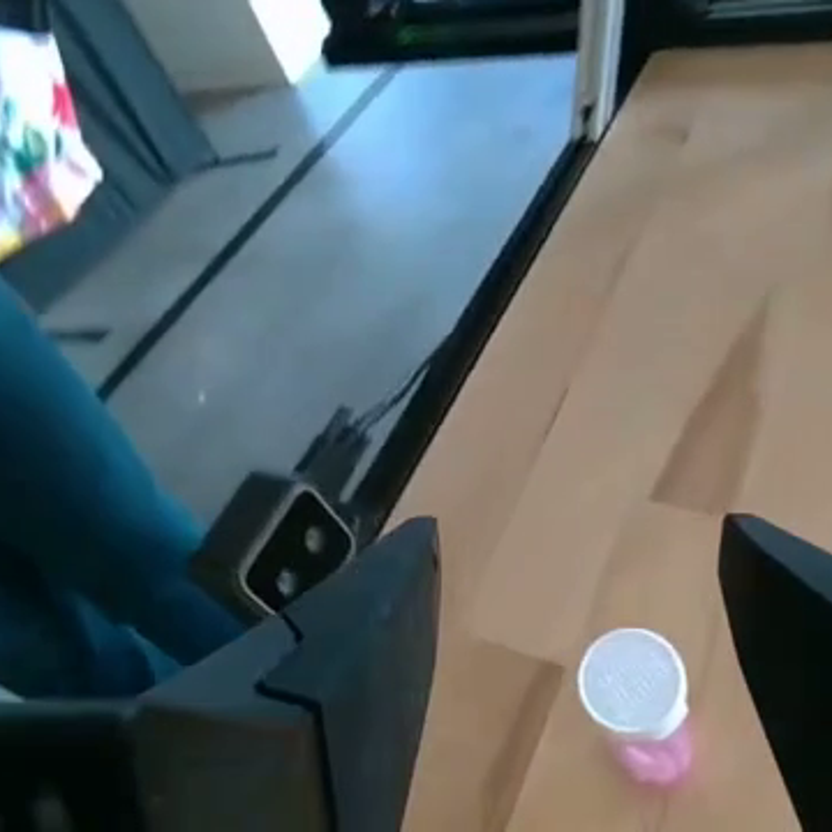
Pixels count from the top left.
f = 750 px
Operator: Would the pink bottle at (639, 699) remain out ahead of the end effector after it moves 0.022 meters forward?
Robot: yes
Operator: am i left of the pink bottle at (639, 699)
Robot: yes
